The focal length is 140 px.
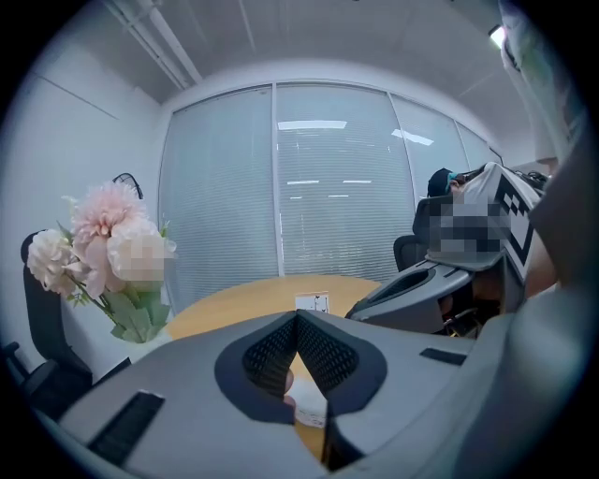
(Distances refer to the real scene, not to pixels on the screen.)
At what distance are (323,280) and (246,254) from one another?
0.548m

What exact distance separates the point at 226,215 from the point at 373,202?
3.532ft

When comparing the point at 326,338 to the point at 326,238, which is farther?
the point at 326,238

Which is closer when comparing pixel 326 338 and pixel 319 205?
pixel 326 338

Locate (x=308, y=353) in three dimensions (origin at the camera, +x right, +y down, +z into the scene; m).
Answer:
(0.007, 0.079, 0.083)

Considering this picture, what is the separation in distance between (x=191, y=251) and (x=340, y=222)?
3.773 ft

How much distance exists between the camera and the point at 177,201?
924 mm

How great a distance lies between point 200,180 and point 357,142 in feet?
4.095

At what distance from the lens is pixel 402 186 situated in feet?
3.100

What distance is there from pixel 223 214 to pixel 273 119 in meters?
0.838

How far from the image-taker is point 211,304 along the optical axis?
1.792ft

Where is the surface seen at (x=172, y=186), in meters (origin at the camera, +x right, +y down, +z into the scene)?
(-1.064, -0.448, 0.914)

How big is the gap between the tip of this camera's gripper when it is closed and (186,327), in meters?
0.531

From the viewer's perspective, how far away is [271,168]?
0.923 m

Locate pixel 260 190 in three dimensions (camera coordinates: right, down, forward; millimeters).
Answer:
(-265, -342, 931)

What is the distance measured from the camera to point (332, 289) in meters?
0.687

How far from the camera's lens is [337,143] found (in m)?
0.917

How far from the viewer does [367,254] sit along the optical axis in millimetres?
964

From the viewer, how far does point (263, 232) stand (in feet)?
3.109

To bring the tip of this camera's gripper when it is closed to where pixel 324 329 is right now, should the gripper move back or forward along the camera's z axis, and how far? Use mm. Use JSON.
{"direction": "back", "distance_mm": 39}

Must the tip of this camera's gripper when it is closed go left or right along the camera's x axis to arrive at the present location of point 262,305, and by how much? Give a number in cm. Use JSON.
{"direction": "left", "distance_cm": 16.2}

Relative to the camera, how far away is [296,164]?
92.5cm

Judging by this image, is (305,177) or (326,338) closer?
(326,338)

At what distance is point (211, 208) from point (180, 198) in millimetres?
337

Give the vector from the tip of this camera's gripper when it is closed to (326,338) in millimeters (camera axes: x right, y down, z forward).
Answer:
(7, 0, -43)
